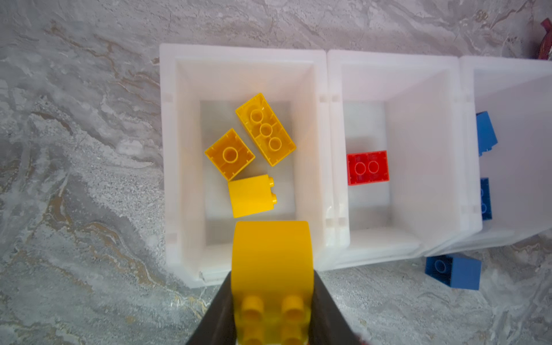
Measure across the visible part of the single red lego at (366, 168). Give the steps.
Physical size ≈ 3.2 cm
Endpoints: (365, 152), (368, 183)
Size in the image = sqrt((368 - 365)^2 + (183 - 152)^2) = 31 px
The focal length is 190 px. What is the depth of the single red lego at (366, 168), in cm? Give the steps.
Distance = focal length * physical size / size in the image = 190 * 3.2 / 31 = 19.6 cm
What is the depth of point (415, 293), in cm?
24.4
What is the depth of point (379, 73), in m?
0.167
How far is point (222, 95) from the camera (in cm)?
19.9
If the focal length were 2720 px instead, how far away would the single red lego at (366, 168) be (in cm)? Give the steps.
Distance = focal length * physical size / size in the image = 2720 * 3.2 / 31 = 280.8 cm
